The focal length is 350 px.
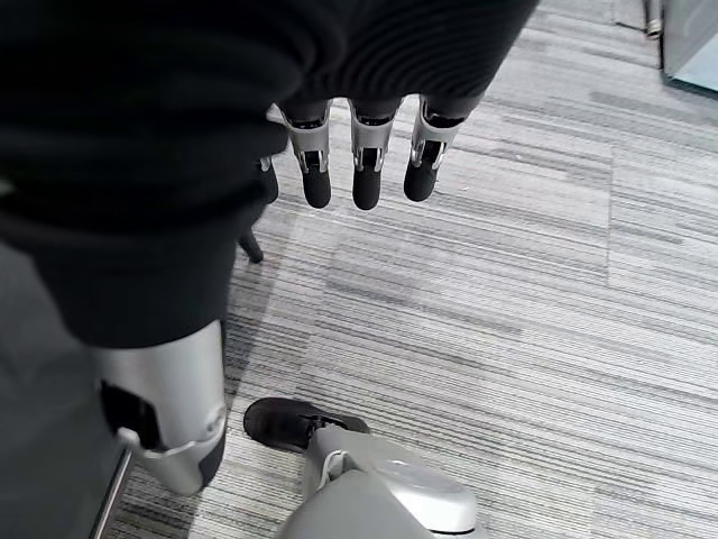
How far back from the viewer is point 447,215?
1.998ft

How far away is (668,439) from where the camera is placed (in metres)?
0.50

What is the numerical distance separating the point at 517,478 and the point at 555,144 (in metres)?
0.58

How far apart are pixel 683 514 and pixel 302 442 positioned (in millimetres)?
547

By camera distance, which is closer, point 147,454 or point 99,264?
point 99,264

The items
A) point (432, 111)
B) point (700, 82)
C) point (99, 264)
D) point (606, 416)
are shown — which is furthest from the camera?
point (700, 82)

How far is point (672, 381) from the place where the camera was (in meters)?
0.53

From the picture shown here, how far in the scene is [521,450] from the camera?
501 millimetres

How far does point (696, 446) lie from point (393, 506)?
0.58 metres

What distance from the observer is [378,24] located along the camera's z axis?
63 millimetres

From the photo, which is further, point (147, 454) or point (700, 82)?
point (700, 82)

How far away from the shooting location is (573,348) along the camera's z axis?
54.1 centimetres

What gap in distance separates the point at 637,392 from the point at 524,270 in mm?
241

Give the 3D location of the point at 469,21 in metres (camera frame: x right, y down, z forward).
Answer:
(0.025, -0.050, 0.067)

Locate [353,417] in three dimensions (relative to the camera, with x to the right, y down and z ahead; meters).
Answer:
(0.020, 0.191, 0.511)

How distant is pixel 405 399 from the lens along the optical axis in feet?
1.71

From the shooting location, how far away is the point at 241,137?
0.06 m

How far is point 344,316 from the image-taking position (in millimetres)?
557

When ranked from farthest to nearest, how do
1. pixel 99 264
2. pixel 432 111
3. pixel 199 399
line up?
pixel 432 111, pixel 199 399, pixel 99 264

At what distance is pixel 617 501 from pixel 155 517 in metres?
0.64

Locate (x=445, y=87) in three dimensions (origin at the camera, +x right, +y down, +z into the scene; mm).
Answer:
(27, -50, 89)

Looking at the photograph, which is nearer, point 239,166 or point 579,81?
point 239,166

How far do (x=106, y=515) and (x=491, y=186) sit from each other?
26.68 inches
